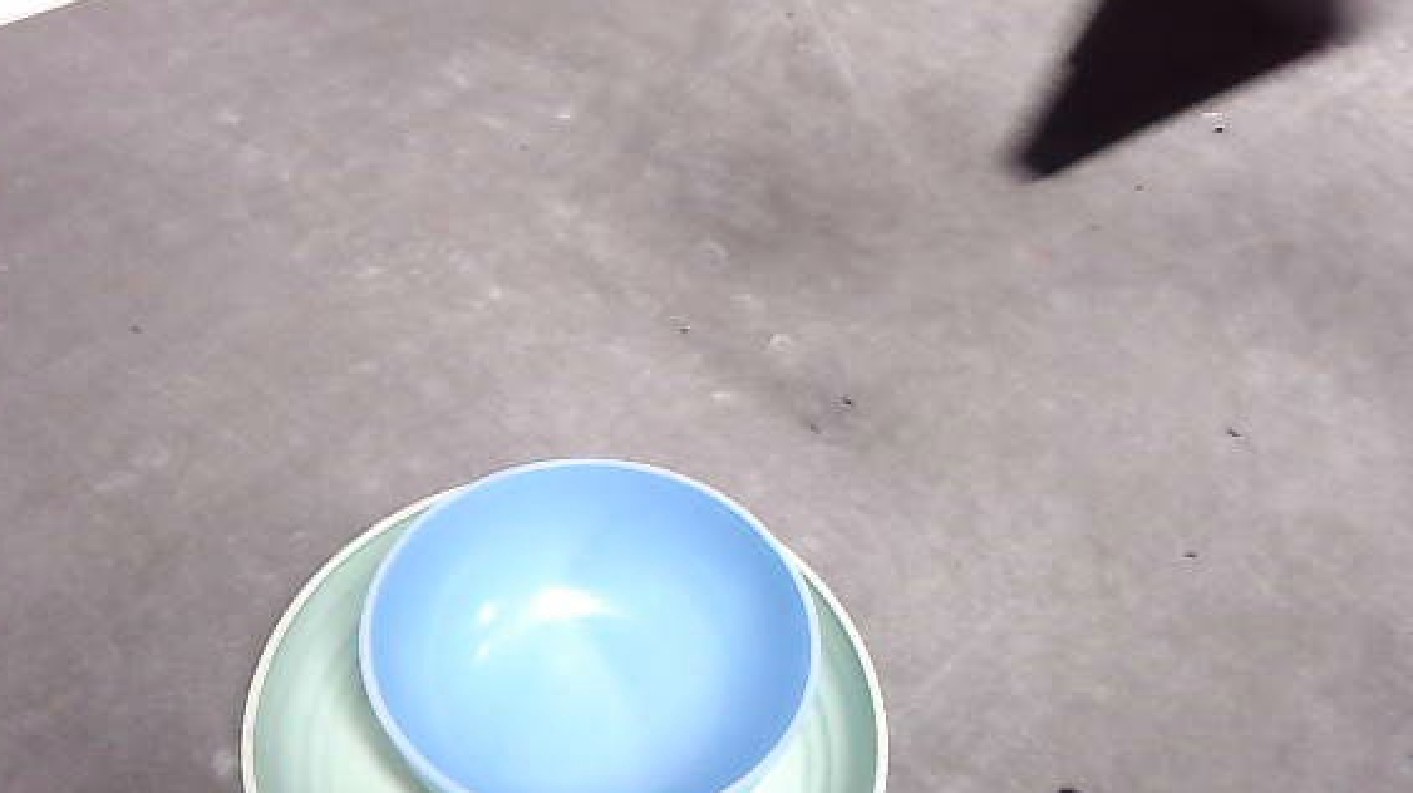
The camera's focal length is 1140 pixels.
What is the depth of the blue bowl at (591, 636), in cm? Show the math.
True span: about 13.2 cm
Opposite edges: (435, 791), (739, 511)
Span in pixels = sqrt((739 - 435)^2 + (791 - 511)^2) = 413 px
Distance from the camera = focal length * true span / span in pixels = 1140 * 13.2 / 413 = 36.4 cm
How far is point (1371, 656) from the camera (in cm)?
42.3
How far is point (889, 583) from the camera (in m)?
0.43
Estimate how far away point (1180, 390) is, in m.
0.51
